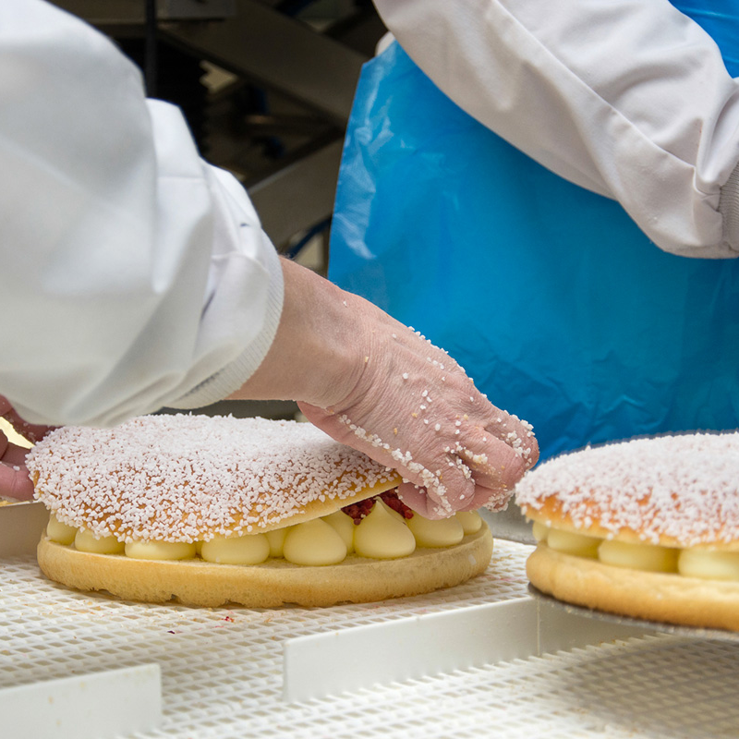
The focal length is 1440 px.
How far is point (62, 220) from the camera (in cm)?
52.8
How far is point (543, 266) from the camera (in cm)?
89.8
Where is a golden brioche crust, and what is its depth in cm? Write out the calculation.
Position in the image: (266, 576)
Edges: (50, 576), (489, 563)
Size in pixels = sqrt((489 - 50)**2 + (576 - 563)**2) = 439 px
True size ~ 22.7 cm
Distance from the camera = focal length * true size / size in pixels = 1440 * 22.7 / 439 = 74.5 cm
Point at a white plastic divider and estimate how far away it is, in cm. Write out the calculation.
Position in the image: (435, 648)
Edges: (283, 671), (648, 631)
Size in pixels = sqrt((648 - 283)**2 + (671 - 631)**2) = 367 px
True size ~ 16.3 cm
Distance from the camera = focal length * true size / size in pixels = 1440 * 16.3 / 367 = 64.0 cm
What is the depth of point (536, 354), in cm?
90.9
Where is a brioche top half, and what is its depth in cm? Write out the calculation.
Position in the image: (197, 476)
Edges: (34, 478), (396, 476)
Size in pixels = sqrt((396 - 34)**2 + (478 - 476)**2) = 362 px
True size ~ 18.7 cm
Distance from the camera = focal length * true size / size in pixels = 1440 * 18.7 / 362 = 74.4 cm
